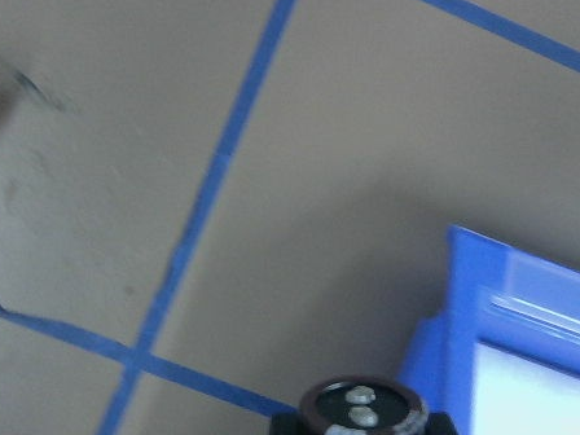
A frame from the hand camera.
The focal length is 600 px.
From the camera's viewpoint, the farther of the capacitor at pixel column 361, row 418 and pixel column 220, row 297 is pixel column 220, row 297.
The 3D distance between pixel column 96, row 238 and the capacitor at pixel column 361, row 418 comes to 22.8 centimetres.
Pixel column 474, row 18 sits 32.7 centimetres from the camera.
The depth of pixel column 170, row 53 is 31.9 centimetres.
The vector from pixel column 468, row 84 to pixel column 170, row 53 has a length of 16.1 centimetres.
The depth of pixel column 468, row 84 is 32.5 centimetres.
